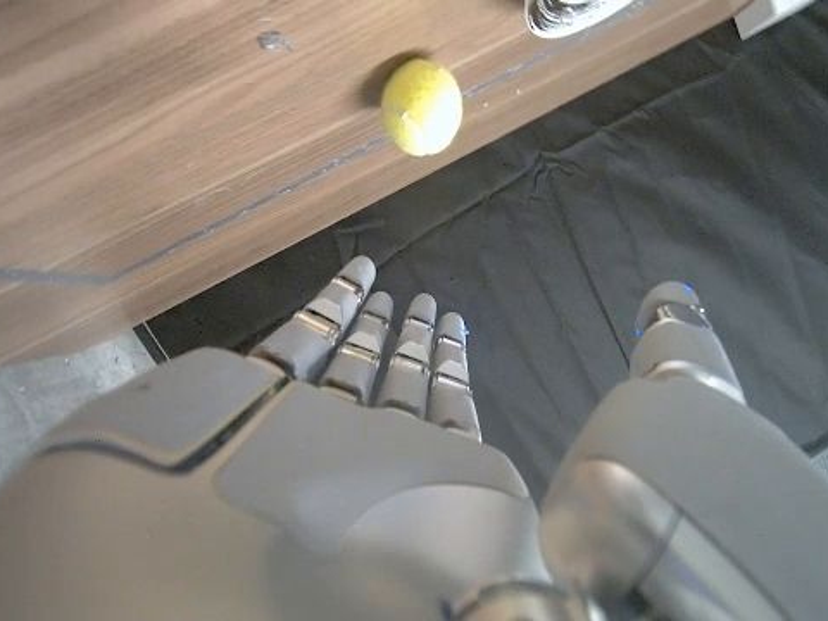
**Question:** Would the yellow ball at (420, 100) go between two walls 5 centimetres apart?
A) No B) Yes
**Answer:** A)

